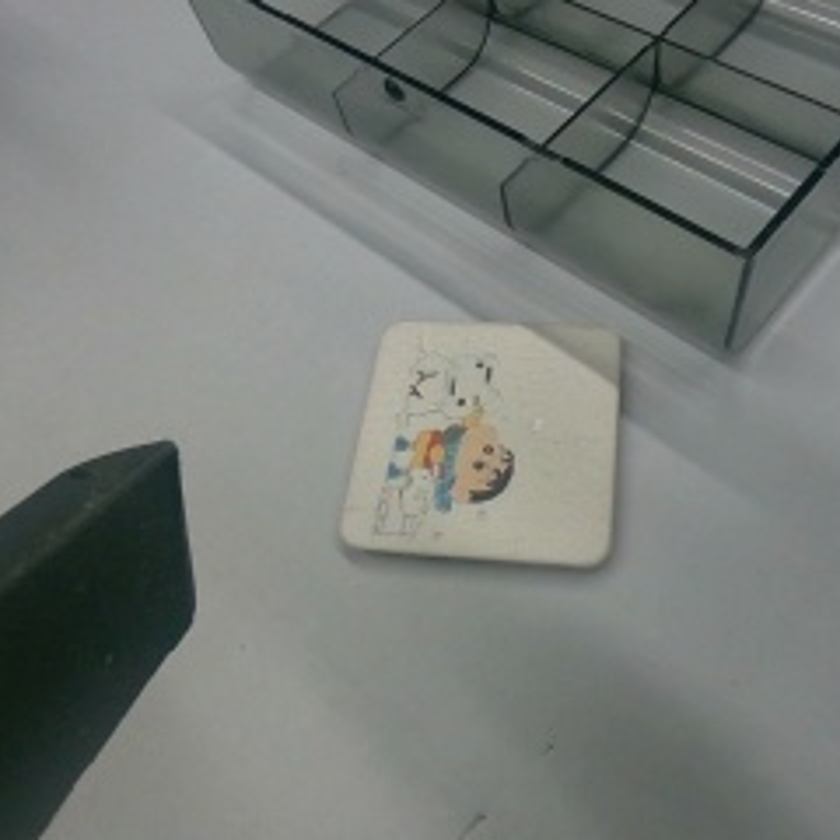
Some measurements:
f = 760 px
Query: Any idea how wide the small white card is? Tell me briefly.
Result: The small white card: about 5.7 centimetres.
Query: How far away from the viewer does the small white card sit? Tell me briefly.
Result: The small white card sits about 16.6 centimetres away.
